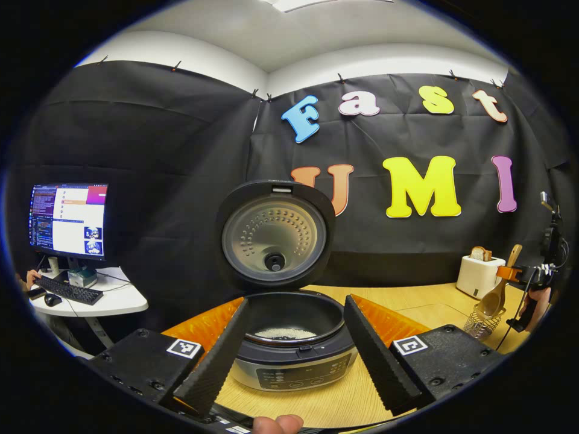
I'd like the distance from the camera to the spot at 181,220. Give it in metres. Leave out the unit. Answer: 0.811
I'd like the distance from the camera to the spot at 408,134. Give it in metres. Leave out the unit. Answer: 0.638
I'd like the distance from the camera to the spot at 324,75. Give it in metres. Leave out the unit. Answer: 0.968
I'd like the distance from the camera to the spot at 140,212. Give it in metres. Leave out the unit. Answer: 0.668
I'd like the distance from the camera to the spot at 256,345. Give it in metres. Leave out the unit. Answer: 0.183
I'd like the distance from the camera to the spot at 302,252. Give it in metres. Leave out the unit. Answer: 0.365
